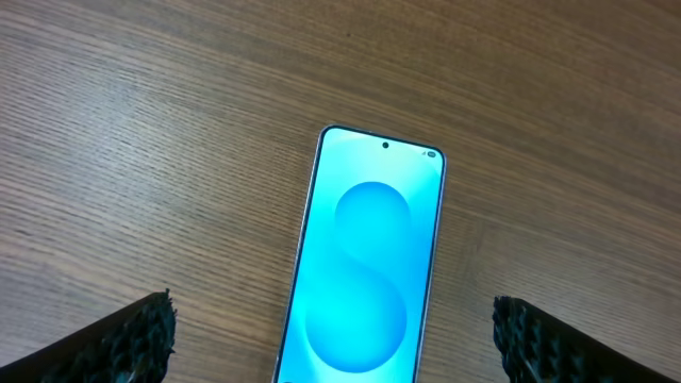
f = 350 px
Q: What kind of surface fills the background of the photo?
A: It is a brown surface with a wood-grain pattern.
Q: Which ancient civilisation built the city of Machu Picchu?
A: The Inca
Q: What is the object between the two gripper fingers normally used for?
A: It is a phone, normally used for making calls, sending messages and running apps.
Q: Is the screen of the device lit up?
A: Yes, the screen is glowing bright blue.
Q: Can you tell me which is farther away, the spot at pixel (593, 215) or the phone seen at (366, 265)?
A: Probably the spot at pixel (593, 215).
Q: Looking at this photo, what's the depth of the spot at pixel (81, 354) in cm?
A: Close to 6.3 cm.
